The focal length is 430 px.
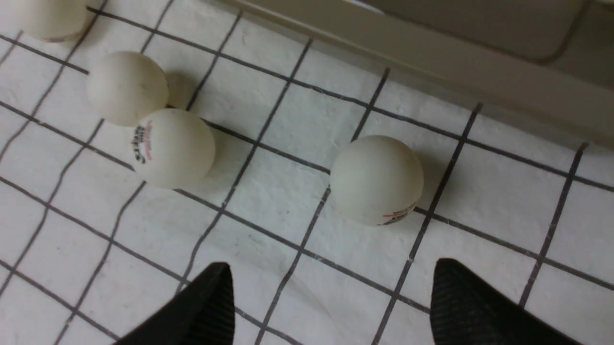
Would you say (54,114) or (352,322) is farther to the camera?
(54,114)

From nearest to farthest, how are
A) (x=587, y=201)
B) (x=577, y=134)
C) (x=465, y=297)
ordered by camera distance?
(x=465, y=297)
(x=577, y=134)
(x=587, y=201)

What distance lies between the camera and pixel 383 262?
0.647 feet

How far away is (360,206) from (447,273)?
0.08 m

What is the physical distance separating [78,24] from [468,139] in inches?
9.34

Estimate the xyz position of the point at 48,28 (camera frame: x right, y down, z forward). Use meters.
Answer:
(-0.158, -0.089, 0.256)

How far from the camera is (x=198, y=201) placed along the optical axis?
22.5 centimetres

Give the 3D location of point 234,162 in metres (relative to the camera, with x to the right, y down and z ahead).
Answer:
(-0.043, -0.009, 0.227)

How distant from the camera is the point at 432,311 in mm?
115

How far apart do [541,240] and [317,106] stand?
0.398 feet

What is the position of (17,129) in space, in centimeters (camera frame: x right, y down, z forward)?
(-18.0, -3.1, 26.3)

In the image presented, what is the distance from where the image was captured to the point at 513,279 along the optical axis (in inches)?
7.26

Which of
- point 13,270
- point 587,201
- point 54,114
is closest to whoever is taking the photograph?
point 587,201

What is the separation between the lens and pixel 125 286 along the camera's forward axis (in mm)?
221

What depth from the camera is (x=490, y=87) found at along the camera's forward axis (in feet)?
0.39

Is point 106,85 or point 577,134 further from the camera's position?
point 106,85

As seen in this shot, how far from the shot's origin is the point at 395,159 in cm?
17.7

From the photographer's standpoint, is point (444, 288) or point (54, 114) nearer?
point (444, 288)

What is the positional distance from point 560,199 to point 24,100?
30.1cm

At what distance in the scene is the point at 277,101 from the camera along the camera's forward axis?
9.13 inches

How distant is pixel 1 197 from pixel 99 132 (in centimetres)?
6.9

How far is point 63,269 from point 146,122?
0.10 metres

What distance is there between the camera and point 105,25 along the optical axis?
27.1cm
